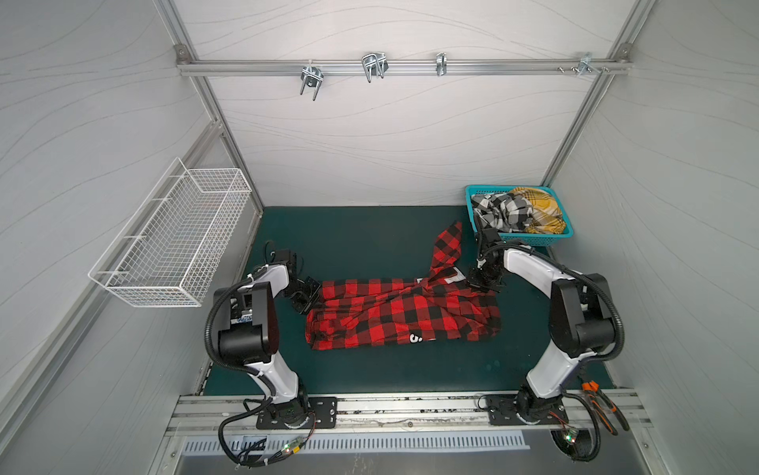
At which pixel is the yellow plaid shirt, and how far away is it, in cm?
(546, 218), 106.7 cm
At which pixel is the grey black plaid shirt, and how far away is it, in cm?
(512, 209), 107.8 cm
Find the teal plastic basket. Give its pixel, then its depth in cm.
(536, 239), 105.7 cm
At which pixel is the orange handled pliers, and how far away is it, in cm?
(587, 384), 78.6 cm
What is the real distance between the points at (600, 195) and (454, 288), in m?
0.543
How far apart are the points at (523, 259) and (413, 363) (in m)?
0.441
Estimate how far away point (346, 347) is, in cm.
85.8
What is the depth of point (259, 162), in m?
1.105
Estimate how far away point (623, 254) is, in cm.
81.7
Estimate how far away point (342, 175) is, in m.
1.135
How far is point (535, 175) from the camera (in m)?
1.175
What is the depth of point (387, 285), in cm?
98.4
